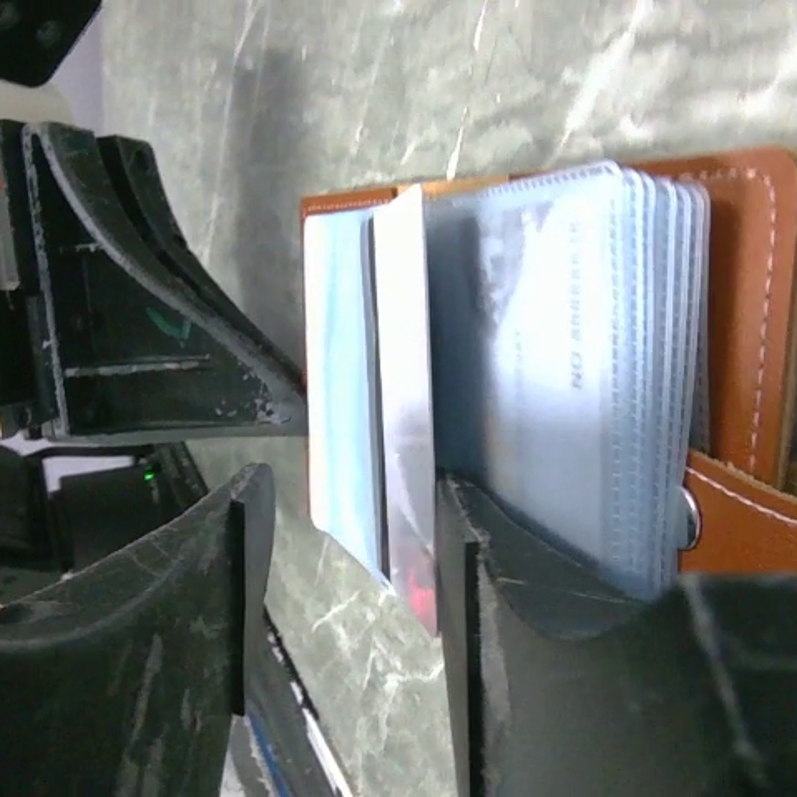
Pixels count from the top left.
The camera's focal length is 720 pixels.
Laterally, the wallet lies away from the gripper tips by 2.2 in to the right.
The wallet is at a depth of 3.4 in.
